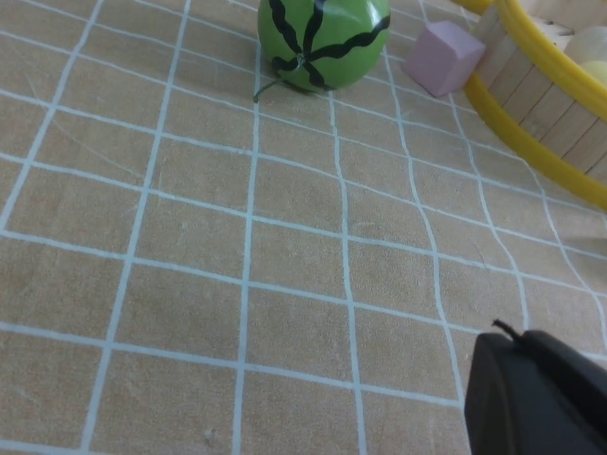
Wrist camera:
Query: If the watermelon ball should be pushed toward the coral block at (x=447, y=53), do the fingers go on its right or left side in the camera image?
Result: left
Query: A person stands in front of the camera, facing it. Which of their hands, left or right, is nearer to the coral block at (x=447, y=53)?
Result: left
